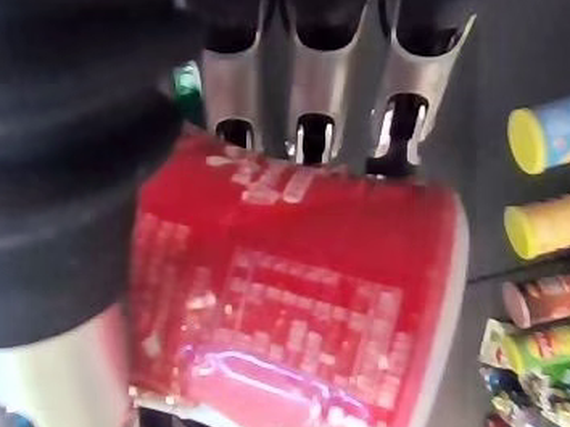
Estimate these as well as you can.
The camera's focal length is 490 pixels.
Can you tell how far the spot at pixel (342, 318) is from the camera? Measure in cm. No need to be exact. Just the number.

8

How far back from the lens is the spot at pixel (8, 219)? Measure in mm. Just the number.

50

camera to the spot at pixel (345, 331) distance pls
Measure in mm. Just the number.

83

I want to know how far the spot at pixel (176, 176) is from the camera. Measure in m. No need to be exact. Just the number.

0.10

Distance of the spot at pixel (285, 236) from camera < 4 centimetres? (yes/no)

No

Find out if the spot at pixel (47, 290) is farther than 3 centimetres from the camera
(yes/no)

Yes

